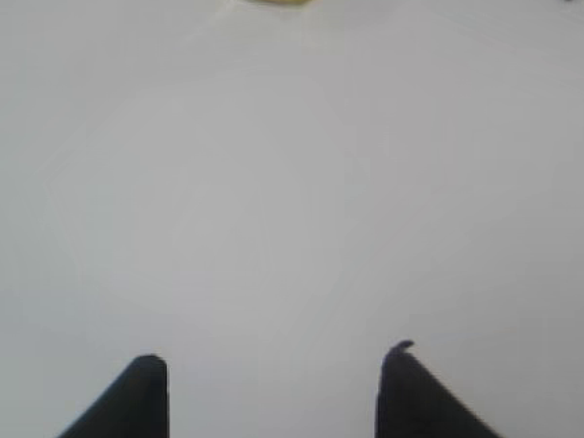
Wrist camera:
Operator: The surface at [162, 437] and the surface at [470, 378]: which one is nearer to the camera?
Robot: The surface at [162, 437]
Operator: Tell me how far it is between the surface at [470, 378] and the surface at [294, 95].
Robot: 18.0 cm
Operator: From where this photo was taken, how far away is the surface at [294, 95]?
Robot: 37.9 cm
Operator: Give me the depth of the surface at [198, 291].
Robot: 36.5 cm
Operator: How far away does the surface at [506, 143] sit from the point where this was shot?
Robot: 36.3 cm
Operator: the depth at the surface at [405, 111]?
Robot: 37.1 cm
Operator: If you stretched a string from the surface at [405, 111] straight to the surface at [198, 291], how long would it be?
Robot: 15.2 cm
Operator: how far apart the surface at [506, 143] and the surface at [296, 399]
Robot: 17.7 cm
